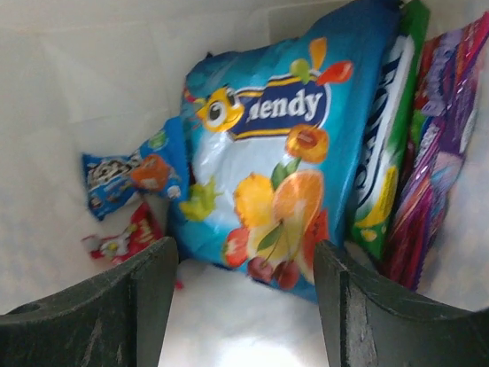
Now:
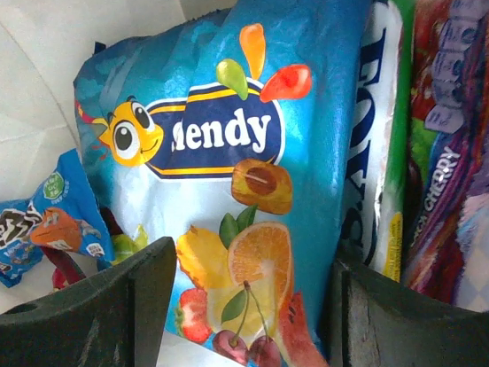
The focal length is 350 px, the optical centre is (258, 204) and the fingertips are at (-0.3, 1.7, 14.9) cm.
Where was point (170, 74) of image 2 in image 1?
[257, 71]
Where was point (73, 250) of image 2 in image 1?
[158, 190]
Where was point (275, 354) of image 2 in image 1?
[294, 270]
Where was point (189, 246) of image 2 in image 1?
[245, 190]
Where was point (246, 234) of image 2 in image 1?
[289, 179]
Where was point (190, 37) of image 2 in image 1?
[275, 48]
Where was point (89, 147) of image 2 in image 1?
[186, 119]
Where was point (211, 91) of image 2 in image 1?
[284, 79]
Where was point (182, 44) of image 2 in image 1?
[269, 53]
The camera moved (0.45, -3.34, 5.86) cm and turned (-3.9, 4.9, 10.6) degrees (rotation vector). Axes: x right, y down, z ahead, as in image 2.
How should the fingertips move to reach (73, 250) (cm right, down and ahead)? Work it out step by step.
In image 1: (158, 190)
Lens distortion: small
Without the rotation = (158, 190) rotated by (3.9, -4.9, -10.6) degrees = (121, 188)
Shift in y = 188 − 250 = -62 px
Pixels from centre = 188 − 204 = -16 px
Depth = (focal length × move down − pixels from centre × move ahead) / shift = (350 × (-3.34) − (-16) × 5.86) / (-62) = (-1169 − (-93.76)) / (-62) = -1075.24 / (-62) = 17.3 cm
Right of the camera = (x − centre x) × depth / focal length = (73 − 258) × 17.3 / 350 = -9.1 cm
Down from the camera = (y − centre y) × depth / focal length = (250 − 204) × 17.3 / 350 = 2.3 cm
Offset = (right, down, depth) − fingertips = (-9.1, 2.3, 17.3) − (-0.3, 1.7, 14.9) = (-8.8, 0.6, 2.4) cm
Between the fingers? no
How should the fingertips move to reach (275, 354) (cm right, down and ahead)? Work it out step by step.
In image 1: (294, 270)
Lens distortion: small
Without the rotation = (294, 270) rotated by (3.9, -4.9, -10.6) degrees = (273, 241)
Shift in y = 241 − 354 = -113 px
Pixels from centre = 241 − 204 = 37 px
Depth = (focal length × move down − pixels from centre × move ahead) / shift = (350 × (-3.34) − 37 × 5.86) / (-113) = (-1169 − 216.82) / (-113) = -1385.82 / (-113) = 12.3 cm
Right of the camera = (x − centre x) × depth / focal length = (275 − 258) × 12.3 / 350 = 0.6 cm
Down from the camera = (y − centre y) × depth / focal length = (354 − 204) × 12.3 / 350 = 5.3 cm
Offset = (right, down, depth) − fingertips = (0.6, 5.3, 12.3) − (-0.3, 1.7, 14.9) = (0.9, 3.6, -2.6) cm
Between the fingers? maybe
